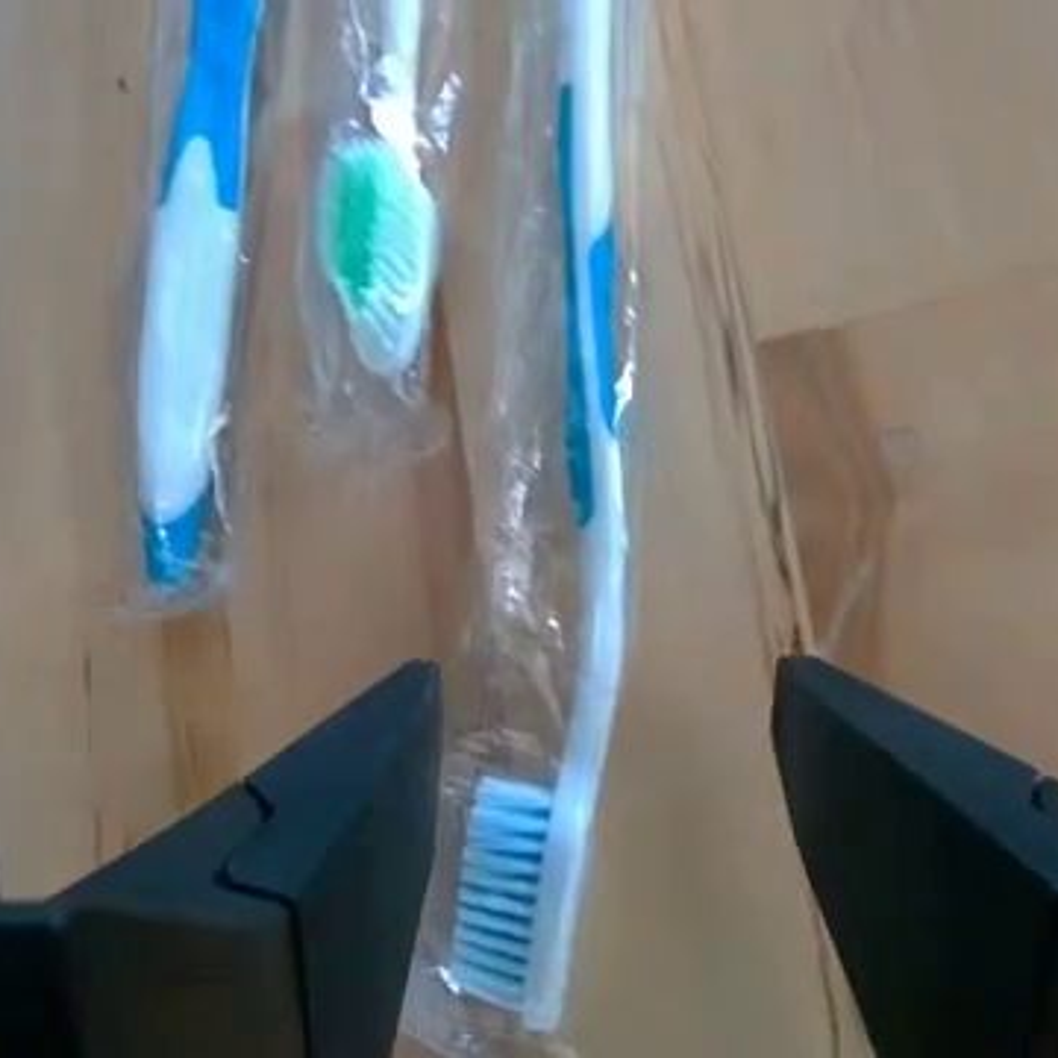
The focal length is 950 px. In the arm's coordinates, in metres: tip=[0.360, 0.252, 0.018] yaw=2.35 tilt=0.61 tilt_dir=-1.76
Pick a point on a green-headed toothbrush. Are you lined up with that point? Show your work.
Green-headed toothbrush: at (368, 218)
Where the gripper would land if lowered straight down: (665, 684)
Error right in the picture ~ -0.039 m
Error up in the picture ~ 0.065 m
Picture right, in the arm's axes = (cos(yaw), sin(yaw)) = (cos(2.35), sin(2.35)) = (-0.703, 0.711)
Picture up, in the arm's axes = (-sin(yaw), cos(yaw)) = (-0.711, -0.703)
Move = error right * picture right + error up * picture up = -0.039 * (-0.703, 0.711) + 0.065 * (-0.711, -0.703) = (-0.019, -0.073) m
Target = tip + move = (0.360, 0.252) + (-0.019, -0.073) = (0.341, 0.179) m
Length of the move = sqrt((-0.019)**2 + (-0.073)**2) = 0.075 m
Lined up (within 0.02 m)? 0.075 >= 0.02, so no
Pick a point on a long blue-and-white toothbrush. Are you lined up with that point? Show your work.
Long blue-and-white toothbrush: at (603, 553)
Where the gripper would land if lowered straight down: (665, 684)
Error right in the picture ~ -0.008 m
Error up in the picture ~ 0.018 m
Picture right, in the arm's axes = (cos(yaw), sin(yaw)) = (cos(2.35), sin(2.35)) = (-0.703, 0.711)
Picture up, in the arm's axes = (-sin(yaw), cos(yaw)) = (-0.711, -0.703)
Move = error right * picture right + error up * picture up = -0.008 * (-0.703, 0.711) + 0.018 * (-0.711, -0.703) = (-0.007, -0.018) m
Target = tip + move = (0.360, 0.252) + (-0.007, -0.018) = (0.353, 0.234) m
Length of the move = sqrt((-0.007)**2 + (-0.018)**2) = 0.019 m
Lined up (within 0.02 m)? 0.019 < 0.02, so yes
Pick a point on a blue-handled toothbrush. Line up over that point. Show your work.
Blue-handled toothbrush: at (186, 280)
Where the gripper would land if lowered straight down: (665, 684)
Error right in the picture ~ -0.073 m
Error up in the picture ~ 0.062 m
Picture right, in the arm's axes = (cos(yaw), sin(yaw)) = (cos(2.35), sin(2.35)) = (-0.703, 0.711)
Picture up, in the arm's axes = (-sin(yaw), cos(yaw)) = (-0.711, -0.703)
Move = error right * picture right + error up * picture up = -0.073 * (-0.703, 0.711) + 0.062 * (-0.711, -0.703) = (0.007, -0.095) m
Target = tip + move = (0.360, 0.252) + (0.007, -0.095) = (0.367, 0.157) m
Length of the move = sqrt(0.007**2 + (-0.095)**2) = 0.095 m
Lined up already (within 0.02 m)? 0.095 >= 0.02, so no
